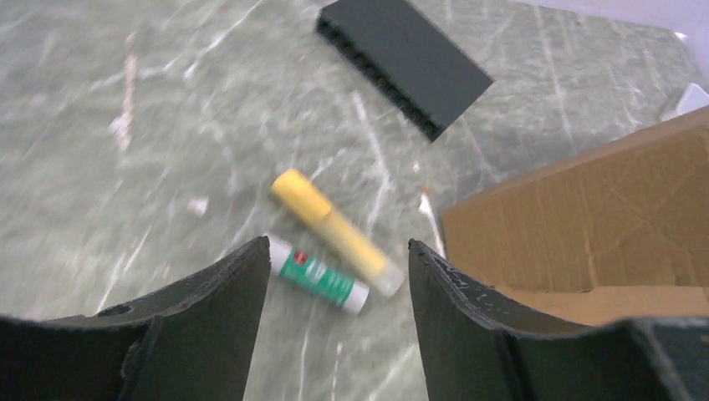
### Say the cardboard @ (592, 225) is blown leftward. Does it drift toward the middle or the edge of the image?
The middle.

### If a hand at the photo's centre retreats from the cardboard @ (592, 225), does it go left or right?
Left.

